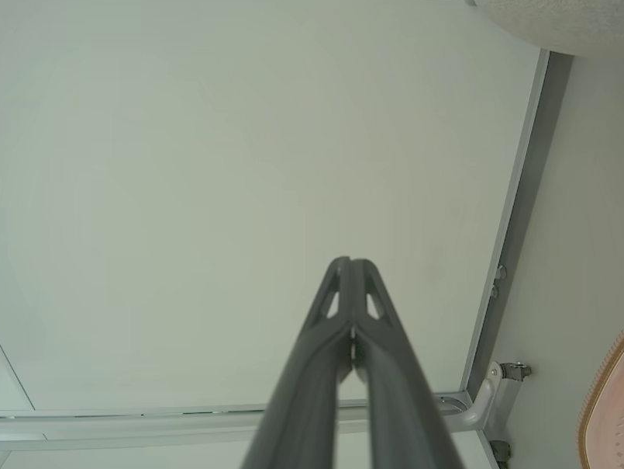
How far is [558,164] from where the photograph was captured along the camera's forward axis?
709 mm

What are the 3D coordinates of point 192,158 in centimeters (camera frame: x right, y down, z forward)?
(-22.5, -14.5, 73.9)

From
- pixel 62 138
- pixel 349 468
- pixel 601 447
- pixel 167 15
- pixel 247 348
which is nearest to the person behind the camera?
pixel 601 447

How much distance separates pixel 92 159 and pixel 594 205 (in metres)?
0.91

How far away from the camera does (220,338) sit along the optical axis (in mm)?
939

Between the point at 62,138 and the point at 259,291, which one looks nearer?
the point at 62,138

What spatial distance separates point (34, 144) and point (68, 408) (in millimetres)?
732

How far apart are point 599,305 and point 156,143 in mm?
839

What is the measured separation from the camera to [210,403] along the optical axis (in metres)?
1.04

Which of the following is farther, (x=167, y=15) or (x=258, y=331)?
(x=258, y=331)

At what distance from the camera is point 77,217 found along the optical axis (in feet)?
2.60

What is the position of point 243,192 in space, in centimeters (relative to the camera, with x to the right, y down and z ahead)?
(-13.6, -8.2, 77.1)

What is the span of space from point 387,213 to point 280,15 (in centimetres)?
41.4

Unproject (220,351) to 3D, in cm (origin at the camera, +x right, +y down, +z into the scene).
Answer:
(-22.5, 29.0, 95.8)

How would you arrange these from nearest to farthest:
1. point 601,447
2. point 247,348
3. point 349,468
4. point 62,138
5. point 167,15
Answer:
1. point 601,447
2. point 167,15
3. point 62,138
4. point 349,468
5. point 247,348

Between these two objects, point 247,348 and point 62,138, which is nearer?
point 62,138

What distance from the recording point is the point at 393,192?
768mm

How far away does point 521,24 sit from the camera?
0.33 meters

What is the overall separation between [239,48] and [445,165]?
0.44 metres

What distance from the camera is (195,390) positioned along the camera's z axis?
3.342 feet

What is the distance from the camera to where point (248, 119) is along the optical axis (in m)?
0.71

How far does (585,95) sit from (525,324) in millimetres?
495

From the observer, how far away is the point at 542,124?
722mm
